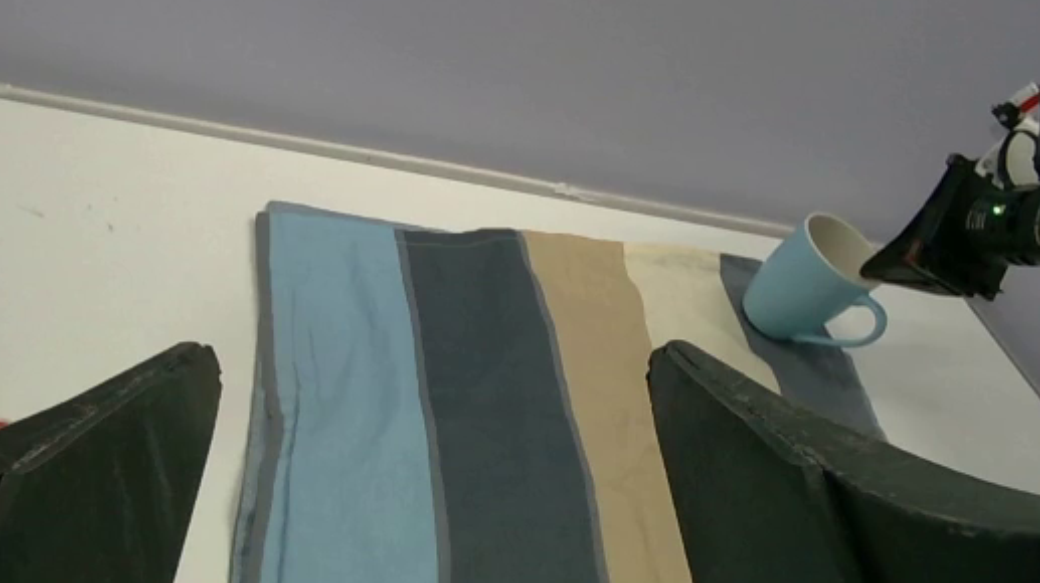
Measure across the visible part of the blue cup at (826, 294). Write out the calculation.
Physical size ≈ 11.3 cm
Edges: (782, 339), (873, 248)
Size in pixels = √((873 − 782)² + (339 − 248)²) = 129 px
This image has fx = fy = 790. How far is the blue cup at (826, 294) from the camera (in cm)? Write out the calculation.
Depth = focal length × physical size ÷ size in pixels = 790 × 11.3 ÷ 129 = 69.2 cm
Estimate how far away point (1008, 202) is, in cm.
55.2
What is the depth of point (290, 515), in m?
0.461
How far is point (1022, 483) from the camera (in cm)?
70.4
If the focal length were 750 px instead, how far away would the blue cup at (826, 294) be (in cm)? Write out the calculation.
Depth = focal length × physical size ÷ size in pixels = 750 × 11.3 ÷ 129 = 65.7 cm
